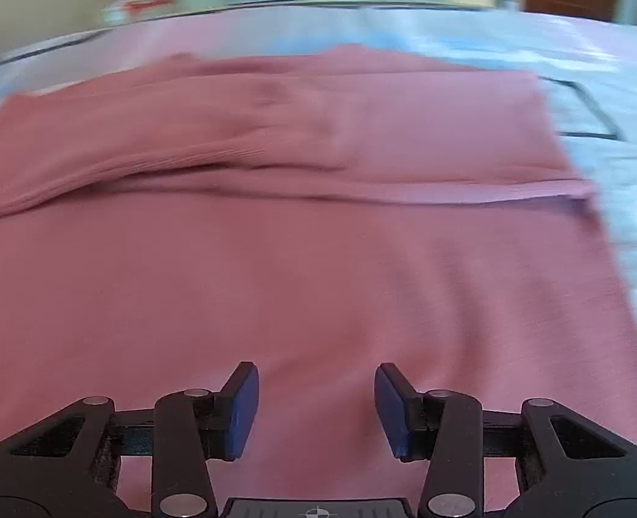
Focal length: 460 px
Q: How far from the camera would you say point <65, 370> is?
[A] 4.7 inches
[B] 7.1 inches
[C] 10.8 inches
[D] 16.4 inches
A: [B] 7.1 inches
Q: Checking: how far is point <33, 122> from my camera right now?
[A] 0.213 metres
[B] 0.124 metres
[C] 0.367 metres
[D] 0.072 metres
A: [C] 0.367 metres
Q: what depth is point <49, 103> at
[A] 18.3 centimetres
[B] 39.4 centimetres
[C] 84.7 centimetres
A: [B] 39.4 centimetres
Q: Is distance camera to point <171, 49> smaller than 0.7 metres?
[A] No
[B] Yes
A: [B] Yes
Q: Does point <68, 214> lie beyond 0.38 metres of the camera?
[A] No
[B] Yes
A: [A] No
